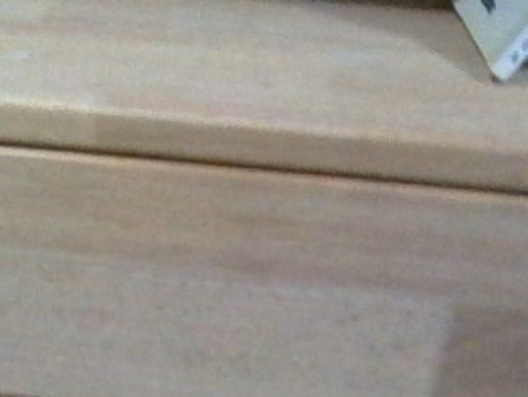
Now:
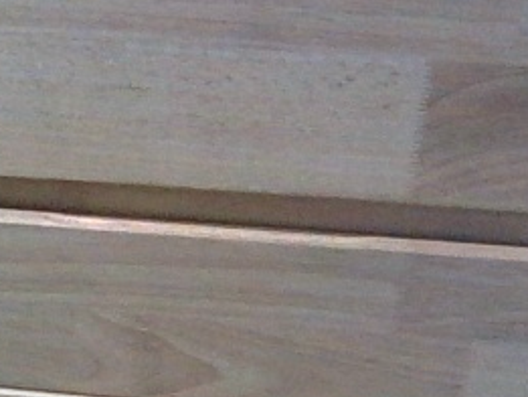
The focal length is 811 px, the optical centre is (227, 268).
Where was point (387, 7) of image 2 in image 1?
[403, 248]
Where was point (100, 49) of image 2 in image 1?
[57, 271]
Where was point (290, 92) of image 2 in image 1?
[283, 326]
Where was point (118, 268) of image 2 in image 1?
out of view
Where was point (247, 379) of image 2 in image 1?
out of view
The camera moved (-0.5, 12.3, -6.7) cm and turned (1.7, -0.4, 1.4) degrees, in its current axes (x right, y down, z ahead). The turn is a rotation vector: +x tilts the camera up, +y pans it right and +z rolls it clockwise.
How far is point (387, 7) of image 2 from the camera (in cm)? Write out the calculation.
Same point in image 1: (403, 248)
Lens distortion: small
With the camera's turn undone = (403, 248) rotated by (-1.7, 0.4, -1.4) degrees = (409, 268)
Disparity in y = 268 - 7 = 261 px
Pixels from centre = 268 - 268 = 0 px
Depth = (focal length × move down - pixels from centre × move ahead) / disparity = (811 × 12.3 - 0 × (-6.7)) / 261 = (9975.3 - 0) / 261 = 9975.3 / 261 = 38.2 cm
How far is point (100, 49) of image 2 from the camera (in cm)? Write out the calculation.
Same point in image 1: (57, 271)
Lens distortion: small
With the camera's turn undone = (57, 271) rotated by (-1.7, 0.4, -1.4) degrees = (63, 299)
Disparity in y = 299 - 49 = 250 px
Pixels from centre = 299 - 268 = 31 px
Depth = (focal length × move down - pixels from centre × move ahead) / disparity = (811 × 12.3 - 31 × (-6.7)) / 250 = (9975.3 - (-207.7)) / 250 = 10183 / 250 = 40.7 cm
